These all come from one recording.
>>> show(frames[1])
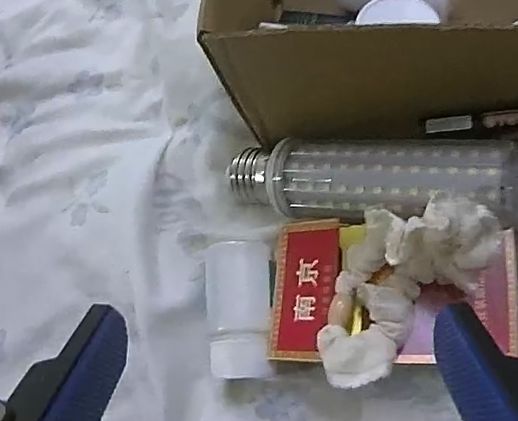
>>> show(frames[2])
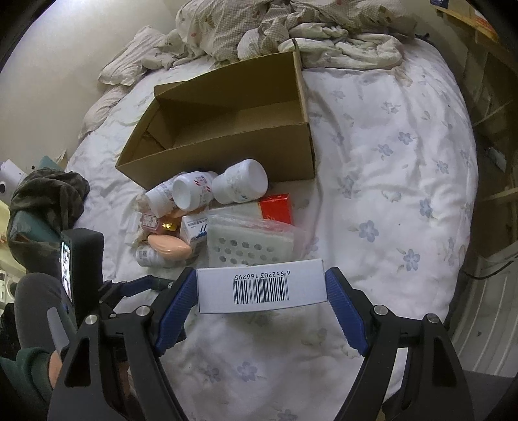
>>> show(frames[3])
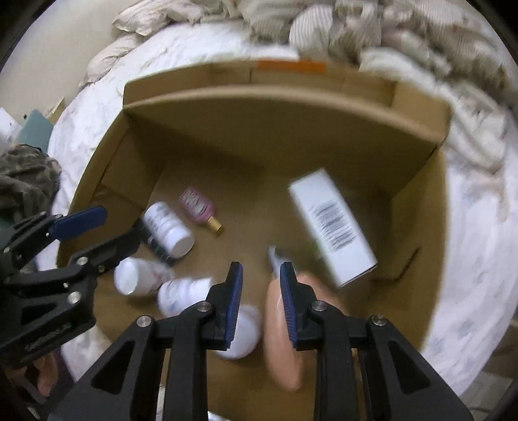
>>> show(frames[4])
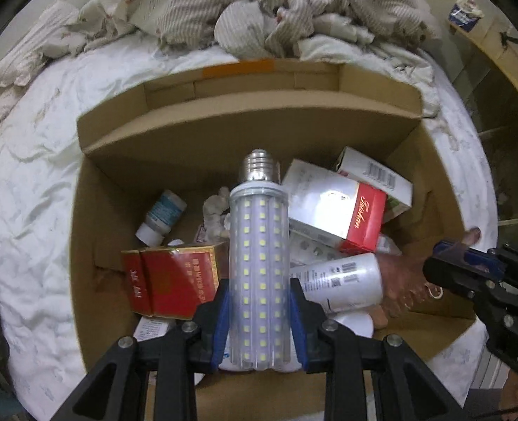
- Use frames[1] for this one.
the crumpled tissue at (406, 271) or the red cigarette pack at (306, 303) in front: the crumpled tissue
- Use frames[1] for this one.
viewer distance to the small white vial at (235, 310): 18.8cm
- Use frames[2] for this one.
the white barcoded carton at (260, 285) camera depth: 10.5cm
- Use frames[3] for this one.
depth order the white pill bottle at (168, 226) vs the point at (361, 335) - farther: the white pill bottle at (168, 226)
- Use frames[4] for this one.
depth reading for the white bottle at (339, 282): 13.1cm
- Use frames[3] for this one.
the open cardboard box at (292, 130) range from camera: 13.4cm
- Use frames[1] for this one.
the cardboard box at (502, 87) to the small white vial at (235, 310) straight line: 12.9cm
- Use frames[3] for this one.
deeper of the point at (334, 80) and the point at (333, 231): the point at (334, 80)
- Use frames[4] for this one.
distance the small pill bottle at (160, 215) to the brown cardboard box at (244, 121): 11.2cm
